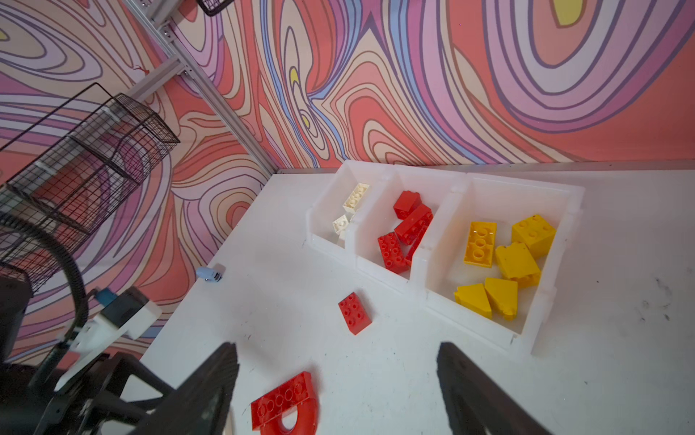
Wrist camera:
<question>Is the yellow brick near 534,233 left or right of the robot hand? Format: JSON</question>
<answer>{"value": "right"}</answer>
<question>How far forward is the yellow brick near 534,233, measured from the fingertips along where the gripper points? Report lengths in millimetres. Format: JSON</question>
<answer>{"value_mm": 193}</answer>
